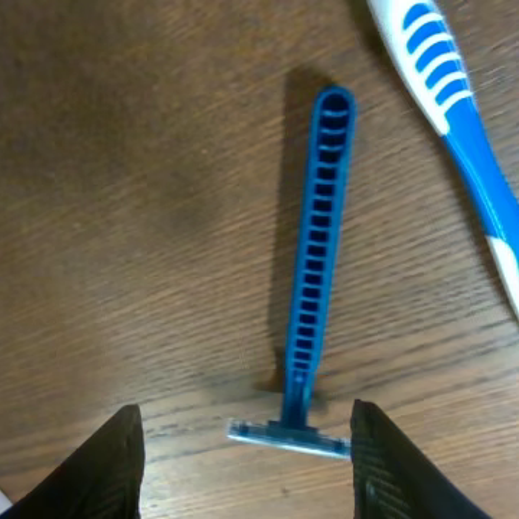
Ignoring sideways offset, the toothbrush at x=420, y=42 is ahead of the fingertips along the approach axis by five centimetres.
Lining the jaws up with the toothbrush at x=420, y=42 requires a translation of four centimetres to the right and seven centimetres up.
